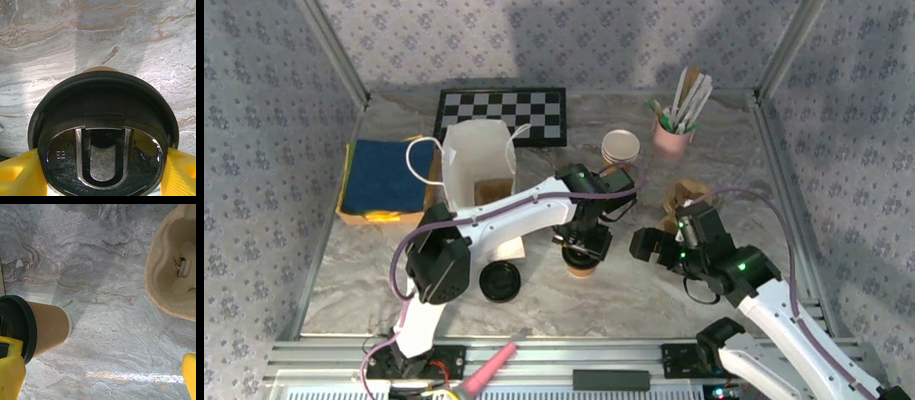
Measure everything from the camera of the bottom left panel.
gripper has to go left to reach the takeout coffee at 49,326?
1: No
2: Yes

2

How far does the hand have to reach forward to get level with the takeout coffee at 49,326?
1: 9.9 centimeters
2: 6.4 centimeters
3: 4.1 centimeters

1

